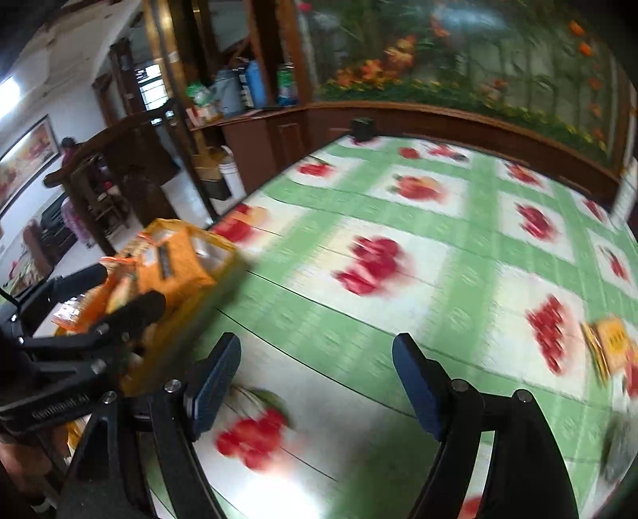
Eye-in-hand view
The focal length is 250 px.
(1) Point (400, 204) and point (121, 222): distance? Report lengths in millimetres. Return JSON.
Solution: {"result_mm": 3141}
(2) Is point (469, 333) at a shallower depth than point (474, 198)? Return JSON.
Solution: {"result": true}
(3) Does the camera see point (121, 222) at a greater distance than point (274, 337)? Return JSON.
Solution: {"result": true}
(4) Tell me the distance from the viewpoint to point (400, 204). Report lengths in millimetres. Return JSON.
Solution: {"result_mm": 318}
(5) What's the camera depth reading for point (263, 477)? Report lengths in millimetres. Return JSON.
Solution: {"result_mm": 126}
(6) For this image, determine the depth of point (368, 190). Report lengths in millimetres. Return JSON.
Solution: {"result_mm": 352}
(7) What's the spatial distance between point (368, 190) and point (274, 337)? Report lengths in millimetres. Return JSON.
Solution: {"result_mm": 256}
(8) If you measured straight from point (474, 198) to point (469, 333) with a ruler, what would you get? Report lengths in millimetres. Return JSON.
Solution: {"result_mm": 233}
